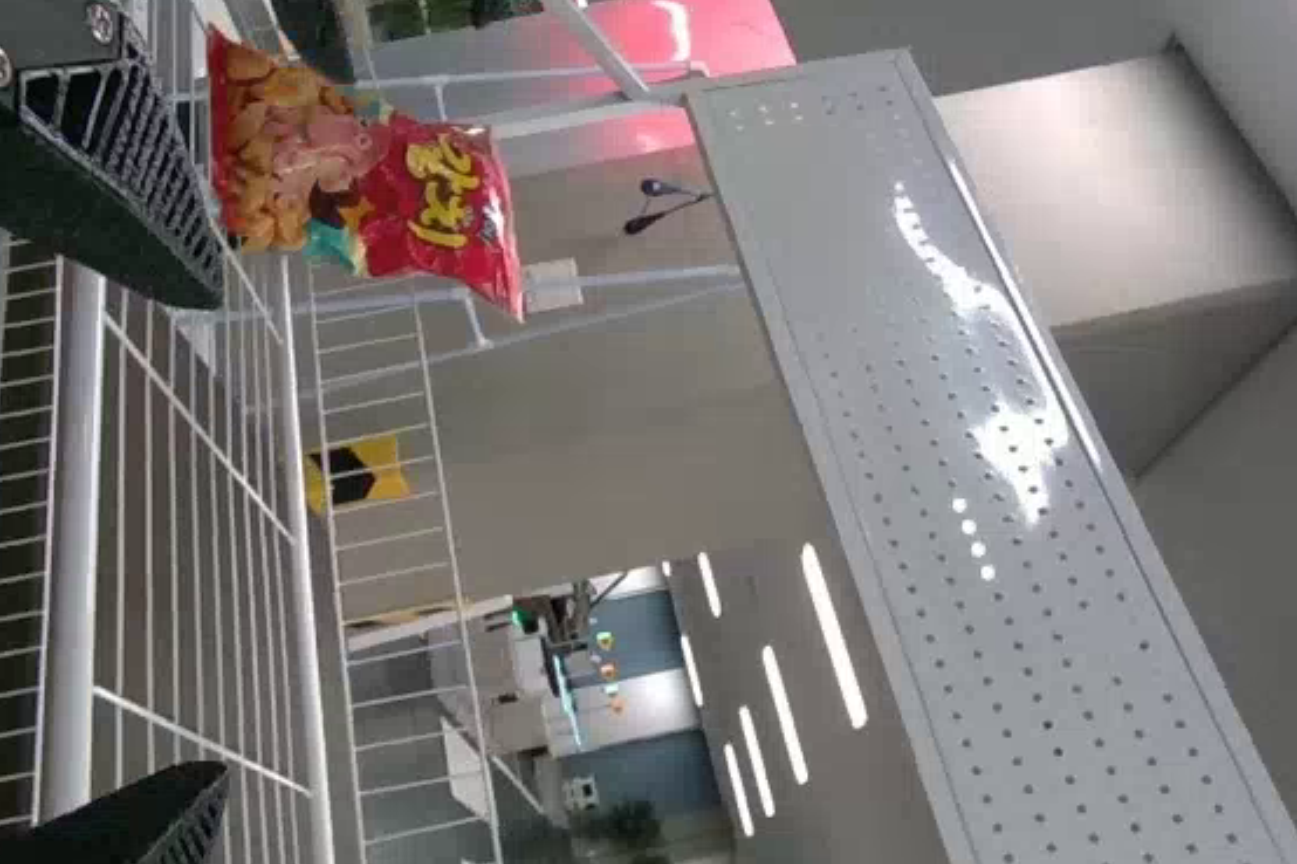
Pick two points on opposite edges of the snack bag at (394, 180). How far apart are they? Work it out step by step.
Real size ≈ 20.4 cm
Opposite edges: (212, 136), (510, 209)
Size in pixels = √((510 − 212)² + (209 − 136)²) = 307 px
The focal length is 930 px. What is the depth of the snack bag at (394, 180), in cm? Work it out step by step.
Distance from the camera = focal length × real size ÷ size in pixels = 930 × 20.4 ÷ 307 = 61.8 cm
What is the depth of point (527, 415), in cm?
183.3
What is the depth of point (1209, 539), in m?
2.283
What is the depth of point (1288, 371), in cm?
196.6
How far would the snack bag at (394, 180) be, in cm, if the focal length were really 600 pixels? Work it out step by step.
Distance from the camera = focal length × real size ÷ size in pixels = 600 × 20.4 ÷ 307 = 39.9 cm
